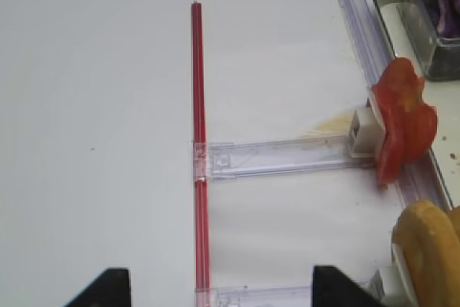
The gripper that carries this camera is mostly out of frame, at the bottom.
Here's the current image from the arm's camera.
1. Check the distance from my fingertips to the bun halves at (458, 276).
Approx. 0.167 m.
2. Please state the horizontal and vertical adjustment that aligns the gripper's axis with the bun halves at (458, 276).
0.121 m to the right / 0.056 m down.
